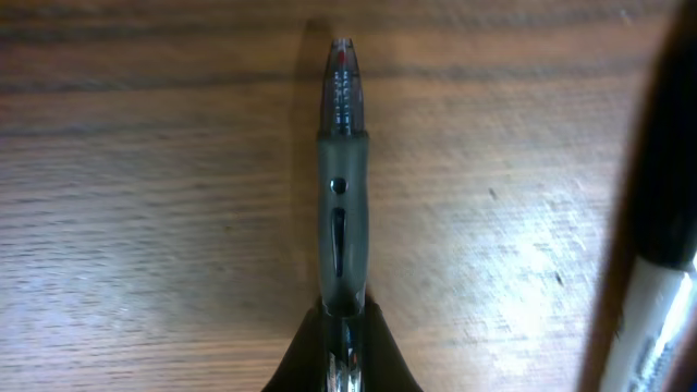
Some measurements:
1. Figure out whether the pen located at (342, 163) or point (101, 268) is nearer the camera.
the pen located at (342, 163)
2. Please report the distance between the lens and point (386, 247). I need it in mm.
90 mm
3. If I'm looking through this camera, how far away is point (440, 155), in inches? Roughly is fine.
3 in
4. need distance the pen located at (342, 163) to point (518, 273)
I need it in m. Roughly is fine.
0.06 m
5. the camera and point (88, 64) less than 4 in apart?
yes
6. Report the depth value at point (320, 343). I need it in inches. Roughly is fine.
3 in
